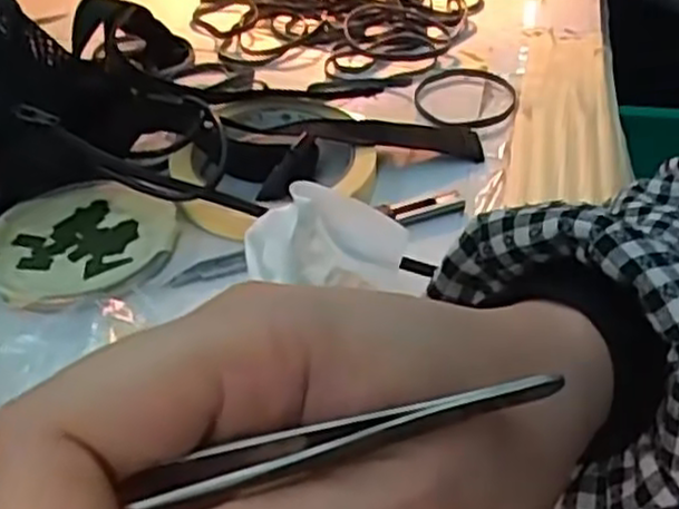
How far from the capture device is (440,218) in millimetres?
390

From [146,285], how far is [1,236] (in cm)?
7.8

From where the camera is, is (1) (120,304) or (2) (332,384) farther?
(1) (120,304)

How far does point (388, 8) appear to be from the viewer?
533 mm

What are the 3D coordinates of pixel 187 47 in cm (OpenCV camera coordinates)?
(-9.5, -13.3, 53.3)

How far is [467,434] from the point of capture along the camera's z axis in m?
0.15

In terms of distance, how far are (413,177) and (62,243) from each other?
17.0 centimetres

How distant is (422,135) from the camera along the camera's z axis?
0.44m

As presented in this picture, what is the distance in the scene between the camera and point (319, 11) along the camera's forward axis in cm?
55.1

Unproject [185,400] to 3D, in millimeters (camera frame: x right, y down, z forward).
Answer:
(-24, 23, 138)

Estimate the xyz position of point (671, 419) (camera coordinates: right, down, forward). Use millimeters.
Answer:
(82, 41, 195)

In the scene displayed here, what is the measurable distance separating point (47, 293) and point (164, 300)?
49mm

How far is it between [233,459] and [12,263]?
27.7 centimetres

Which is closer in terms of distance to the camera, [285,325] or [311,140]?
[285,325]

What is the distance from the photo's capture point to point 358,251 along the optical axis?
1.114 ft

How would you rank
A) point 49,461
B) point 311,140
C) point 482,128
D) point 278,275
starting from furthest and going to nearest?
point 482,128 > point 311,140 > point 278,275 > point 49,461

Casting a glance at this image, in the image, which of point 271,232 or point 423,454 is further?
point 271,232

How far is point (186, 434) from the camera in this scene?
0.14 metres

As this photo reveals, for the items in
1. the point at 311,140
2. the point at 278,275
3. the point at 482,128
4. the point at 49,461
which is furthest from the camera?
the point at 482,128

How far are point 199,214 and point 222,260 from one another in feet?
0.11

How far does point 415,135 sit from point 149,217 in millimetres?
142

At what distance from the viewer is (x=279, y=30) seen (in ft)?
1.83

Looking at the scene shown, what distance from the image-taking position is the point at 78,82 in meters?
0.41
